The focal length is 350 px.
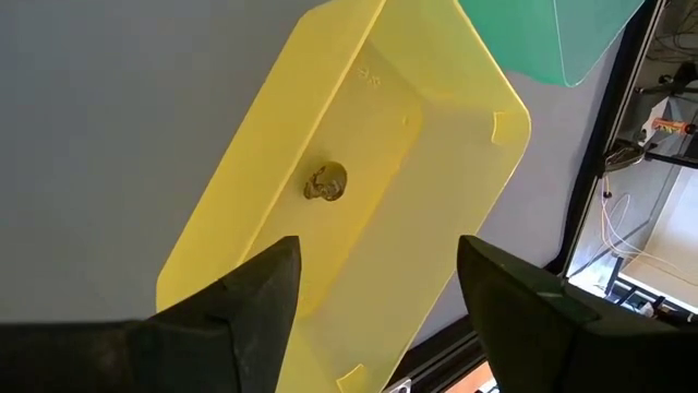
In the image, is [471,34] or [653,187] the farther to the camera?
[653,187]

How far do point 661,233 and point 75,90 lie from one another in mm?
5175

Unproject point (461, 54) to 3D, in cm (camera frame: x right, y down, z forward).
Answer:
(5.0, -6.3, 15.6)

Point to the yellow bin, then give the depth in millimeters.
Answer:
[360,186], 221 millimeters

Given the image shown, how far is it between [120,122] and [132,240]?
0.170ft

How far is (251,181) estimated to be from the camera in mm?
132

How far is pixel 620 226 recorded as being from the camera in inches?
144.25

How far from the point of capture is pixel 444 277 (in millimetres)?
196

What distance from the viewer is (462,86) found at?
0.185 meters

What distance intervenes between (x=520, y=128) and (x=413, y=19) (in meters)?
0.086

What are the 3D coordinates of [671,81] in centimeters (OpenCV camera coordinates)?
(261.9, -93.4, 285.0)

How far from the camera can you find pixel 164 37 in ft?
0.443

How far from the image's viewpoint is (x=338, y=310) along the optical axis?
23.1 centimetres

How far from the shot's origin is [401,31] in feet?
0.532

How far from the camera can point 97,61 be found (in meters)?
0.126

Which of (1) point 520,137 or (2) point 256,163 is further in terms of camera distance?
(1) point 520,137

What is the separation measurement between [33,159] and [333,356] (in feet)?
0.576

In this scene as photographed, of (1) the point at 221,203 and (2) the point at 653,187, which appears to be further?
(2) the point at 653,187
